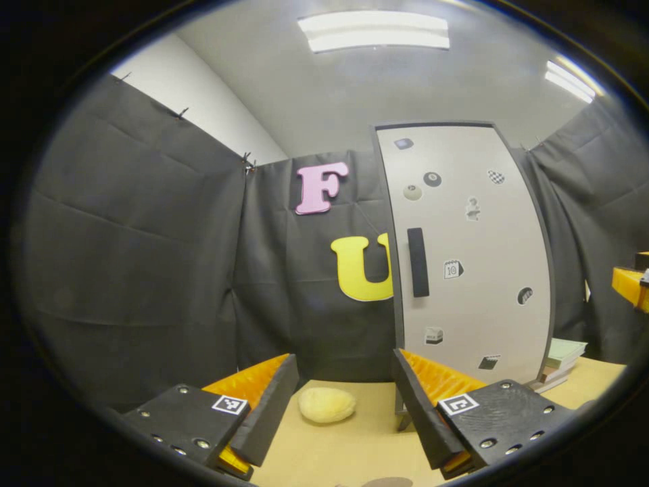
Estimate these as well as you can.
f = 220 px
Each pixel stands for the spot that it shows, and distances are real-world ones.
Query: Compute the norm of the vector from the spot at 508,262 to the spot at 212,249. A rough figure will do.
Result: 44 in
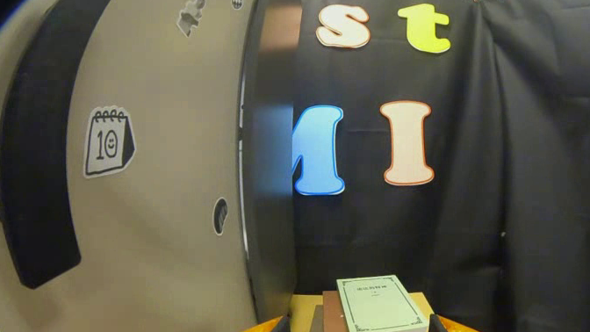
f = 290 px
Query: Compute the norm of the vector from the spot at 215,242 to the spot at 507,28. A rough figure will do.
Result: 42 in
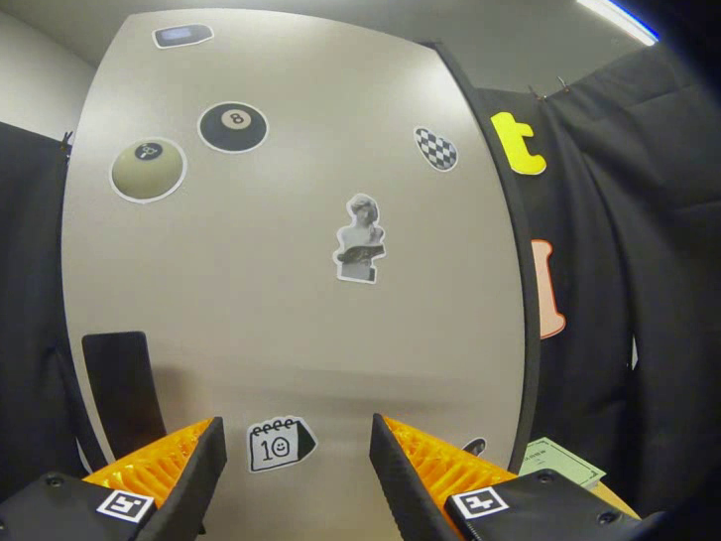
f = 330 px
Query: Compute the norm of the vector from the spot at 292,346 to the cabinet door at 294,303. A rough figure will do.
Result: 1 in
